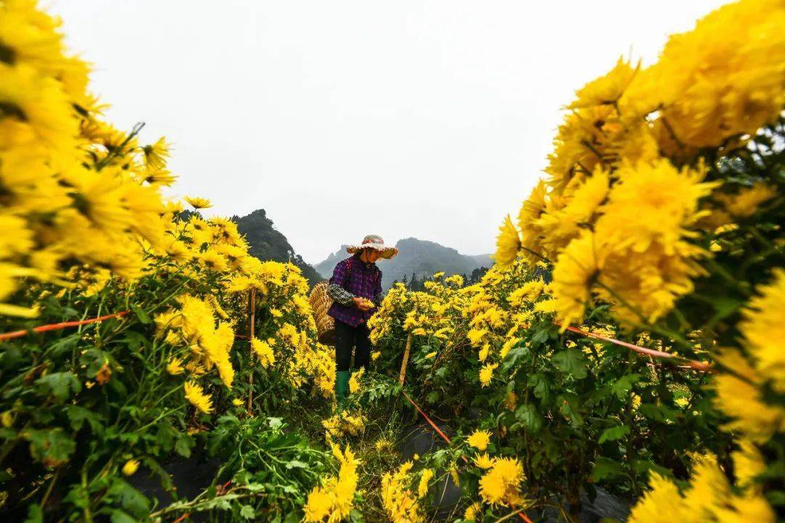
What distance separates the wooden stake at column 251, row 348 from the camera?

about 8.5 ft

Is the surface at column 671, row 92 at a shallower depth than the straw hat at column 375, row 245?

yes

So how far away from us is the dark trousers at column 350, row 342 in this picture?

about 11.2 ft

